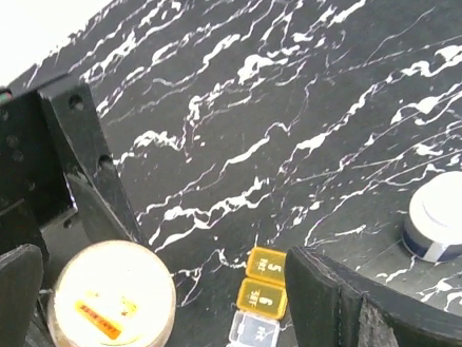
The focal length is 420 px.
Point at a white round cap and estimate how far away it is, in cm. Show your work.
Location: (450, 208)
Edge pixels: (450, 172), (450, 245)
Size in the image = 245 - 172 = 73 px
Physical size: about 5.1 cm
Distance from the camera = focal length * physical size / size in the image = 420 * 5.1 / 73 = 29.3 cm
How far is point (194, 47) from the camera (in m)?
0.520
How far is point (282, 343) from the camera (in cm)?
36.5
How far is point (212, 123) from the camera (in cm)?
47.0
